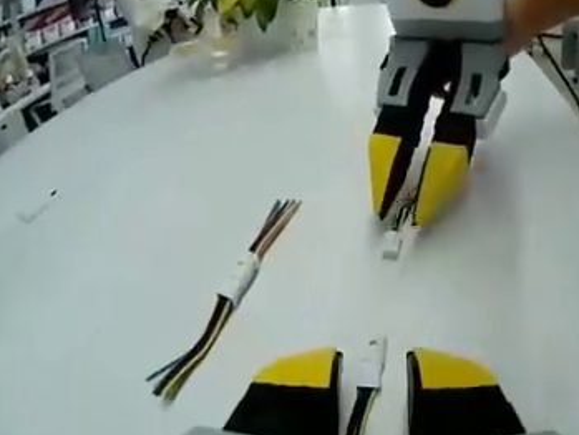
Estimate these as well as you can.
Give me the range from the camera to the surface at <168, 138>. (in millimetres) A rough figure will do. Number only.
426

The surface at <136, 249> is how far from the surface at <168, 138>? (in millimetres) A rough figure will do. Number only.
217

Camera-to-surface at <83, 146> range? (in millimetres) A rough figure will do. Number only.
503

From where this photo was taken, how far away is the surface at <173, 4>? (in millimetres) A rough figure will do. Number only.
1198

depth of the surface at <249, 60>
(in millimetres) A rough figure will do. Number only.
710

Please report the distance between the lens and the surface at <307, 117>. (in millimetres) A rough figure will do. Number only.
383

